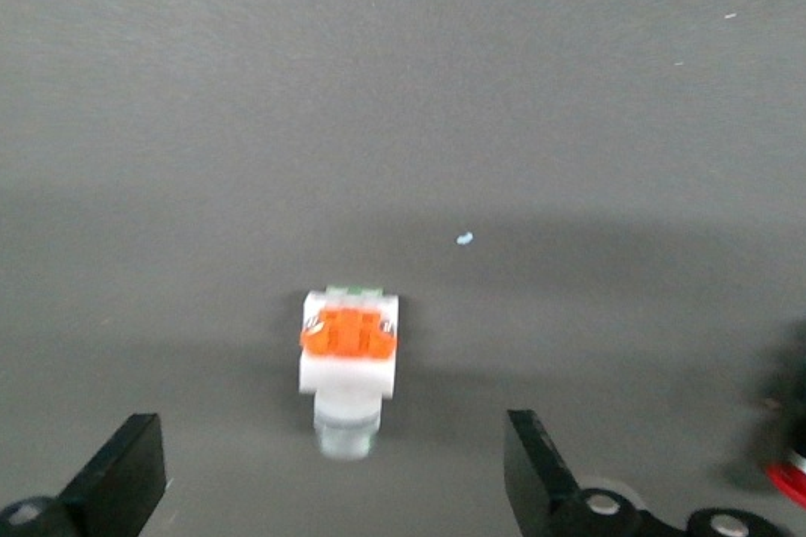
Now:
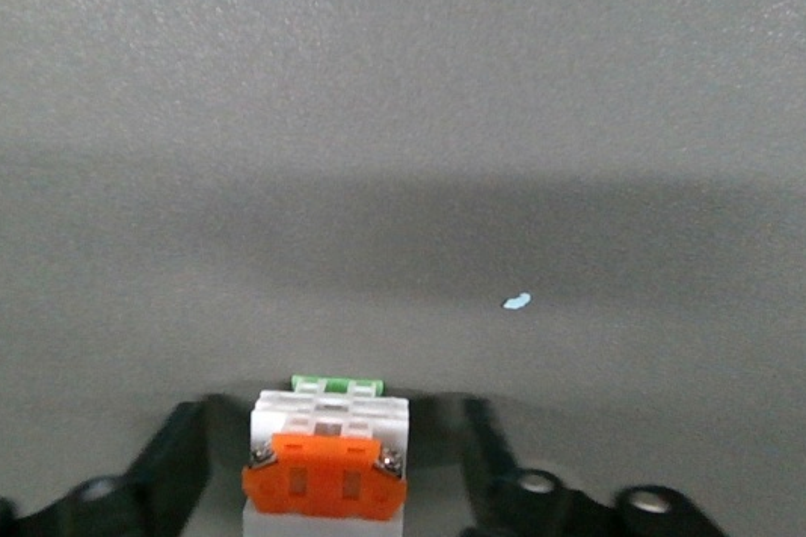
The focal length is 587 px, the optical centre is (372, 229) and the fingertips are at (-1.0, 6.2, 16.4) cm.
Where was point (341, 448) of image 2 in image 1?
[358, 317]
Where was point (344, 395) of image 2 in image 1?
[359, 295]
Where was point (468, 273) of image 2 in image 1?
[434, 221]
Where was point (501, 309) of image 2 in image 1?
[454, 244]
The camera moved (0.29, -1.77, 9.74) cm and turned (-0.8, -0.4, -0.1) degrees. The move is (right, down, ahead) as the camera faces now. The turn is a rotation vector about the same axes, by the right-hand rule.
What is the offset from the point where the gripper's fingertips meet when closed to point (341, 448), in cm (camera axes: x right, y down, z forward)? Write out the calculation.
Same point in image 1: (358, 317)
Lens distortion: small
Without the rotation = (358, 317) rotated by (0.8, 0.4, 0.1) degrees = (362, 309)
Parallax in y = 309 − 448 = -139 px
Pixels from centre = 309 − 229 = 80 px
Depth = (focal length × move down − pixels from centre × move ahead) ÷ parallax = (587 × (-1.77) − 80 × 9.74) ÷ (-139) = (-1038.99 − 779.2) ÷ (-139) = -1818.19 ÷ (-139) = 13.1 cm
Right of the camera = (x − centre x) × depth ÷ focal length = (341 − 372) × 13.1 ÷ 587 = -0.7 cm
Down from the camera = (y − centre y) × depth ÷ focal length = (448 − 229) × 13.1 ÷ 587 = 4.9 cm
Offset = (right, down, depth) − fingertips = (-0.7, 4.9, 13.1) − (-1.0, 6.2, 16.4) = (0.3, -1.3, -3.3) cm
Is that point where the fingertips would close? maybe
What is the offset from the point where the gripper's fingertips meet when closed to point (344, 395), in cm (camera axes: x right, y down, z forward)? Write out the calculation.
Same point in image 1: (359, 295)
Lens distortion: small
Without the rotation = (359, 295) rotated by (0.8, 0.4, 0.1) degrees = (363, 287)
Parallax in y = 287 − 395 = -108 px
Pixels from centre = 287 − 229 = 58 px
Depth = (focal length × move down − pixels from centre × move ahead) ÷ parallax = (587 × (-1.77) − 58 × 9.74) ÷ (-108) = (-1038.99 − 564.92) ÷ (-108) = -1603.91 ÷ (-108) = 14.9 cm
Right of the camera = (x − centre x) × depth ÷ focal length = (344 − 372) × 14.9 ÷ 587 = -0.7 cm
Down from the camera = (y − centre y) × depth ÷ focal length = (395 − 229) × 14.9 ÷ 587 = 4.2 cm
Offset = (right, down, depth) − fingertips = (-0.7, 4.2, 14.9) − (-1.0, 6.2, 16.4) = (0.3, -2.0, -1.5) cm
Is that point where the fingertips would close? no
